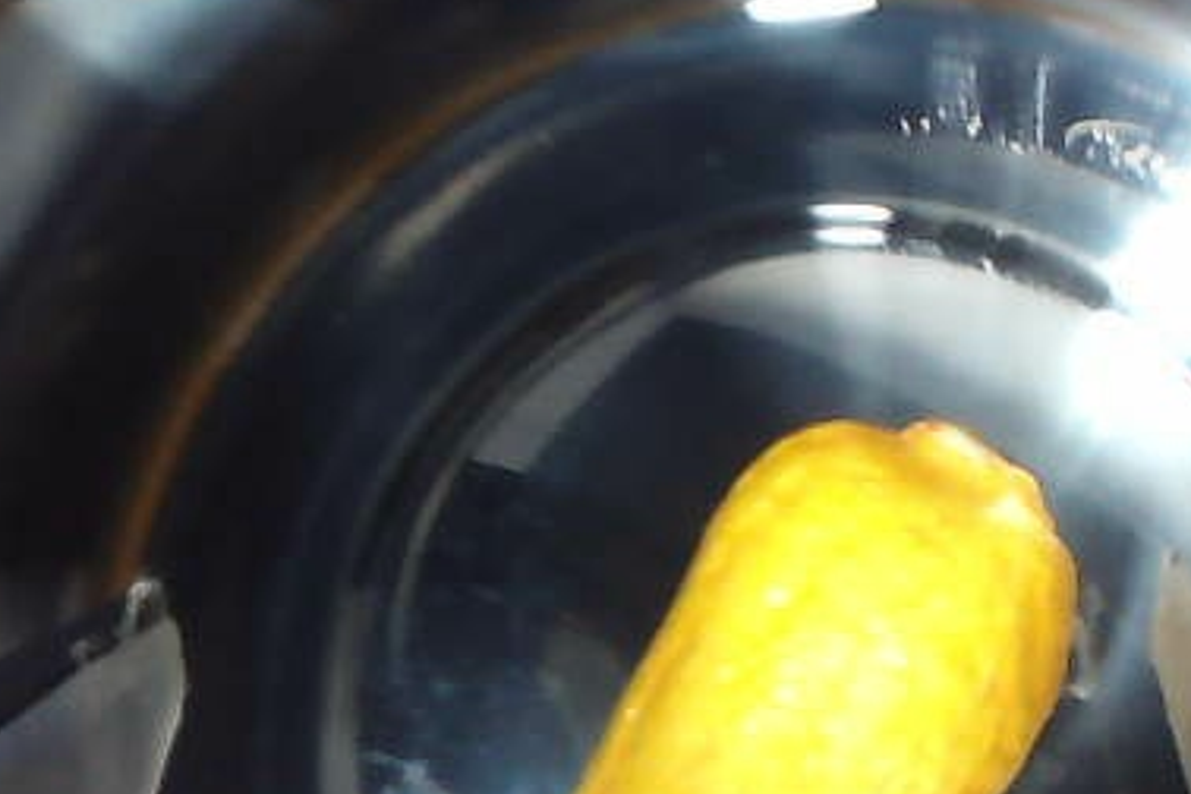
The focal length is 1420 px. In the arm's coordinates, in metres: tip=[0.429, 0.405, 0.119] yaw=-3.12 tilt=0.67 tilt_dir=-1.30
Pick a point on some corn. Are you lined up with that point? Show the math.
Corn: pixel (801, 754)
Spot straight below the gripper: (704, 636)
Gap right in the picture ~ 0.010 m
Gap up in the picture ~ -0.011 m
Picture right, in the arm's axes = (cos(yaw), sin(yaw)) = (cos(-3.12), sin(-3.12)) = (-1.000, -0.022)
Picture up, in the arm's axes = (-sin(yaw), cos(yaw)) = (0.022, -1.000)
Move = gap right * picture right + gap up * picture up = 0.010 * (-1.000, -0.022) + (-0.011) * (0.022, -1.000) = (-0.010, 0.011) m
Goal = tip + move = (0.429, 0.405) + (-0.010, 0.011) = (0.419, 0.416) m
Length of the move = sqrt((-0.010)**2 + 0.011**2) = 0.015 m
Lined up (within 0.02 m)? 0.015 < 0.02, so yes
